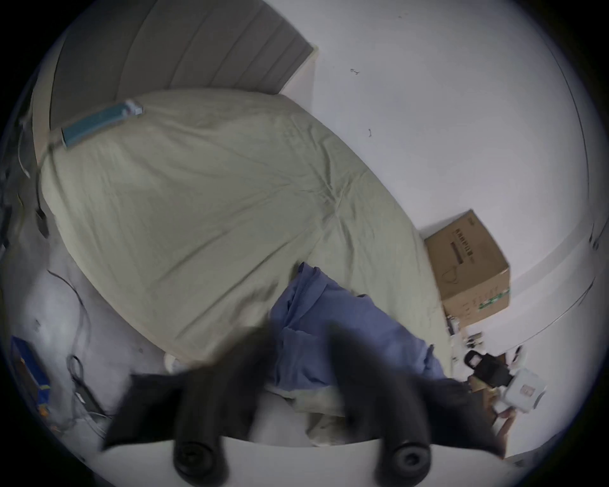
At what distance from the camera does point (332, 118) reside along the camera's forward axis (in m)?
0.914

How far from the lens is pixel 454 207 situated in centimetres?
102.6

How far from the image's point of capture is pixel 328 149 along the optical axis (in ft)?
2.121

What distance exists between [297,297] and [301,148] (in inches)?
17.13

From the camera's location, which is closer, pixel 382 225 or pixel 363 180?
pixel 382 225

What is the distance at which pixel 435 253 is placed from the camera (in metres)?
1.097

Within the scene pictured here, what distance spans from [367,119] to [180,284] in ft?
3.848

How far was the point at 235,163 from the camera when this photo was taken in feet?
0.886

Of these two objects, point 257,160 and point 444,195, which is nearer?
point 257,160

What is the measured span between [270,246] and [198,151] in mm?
194

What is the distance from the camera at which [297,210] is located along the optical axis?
31.1 centimetres

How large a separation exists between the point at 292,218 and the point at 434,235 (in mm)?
1401

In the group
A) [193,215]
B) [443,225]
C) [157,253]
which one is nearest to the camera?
[157,253]

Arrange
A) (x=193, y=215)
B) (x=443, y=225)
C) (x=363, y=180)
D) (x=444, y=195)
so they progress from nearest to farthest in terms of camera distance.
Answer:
(x=193, y=215), (x=363, y=180), (x=444, y=195), (x=443, y=225)

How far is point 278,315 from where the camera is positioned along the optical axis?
7.40 inches

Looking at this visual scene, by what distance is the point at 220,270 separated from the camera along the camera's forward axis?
0.559 feet

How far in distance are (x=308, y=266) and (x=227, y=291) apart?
0.108 meters

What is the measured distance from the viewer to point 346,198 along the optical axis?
489mm

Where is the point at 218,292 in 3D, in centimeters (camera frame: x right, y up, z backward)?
(-8.3, -4.6, -15.8)

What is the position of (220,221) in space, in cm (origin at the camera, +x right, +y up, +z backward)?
(-10.1, 2.7, -19.9)

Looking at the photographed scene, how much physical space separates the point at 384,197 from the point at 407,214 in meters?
0.451

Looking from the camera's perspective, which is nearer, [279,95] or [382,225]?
[382,225]

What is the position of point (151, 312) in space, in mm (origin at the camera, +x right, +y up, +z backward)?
(-127, -56, -106)
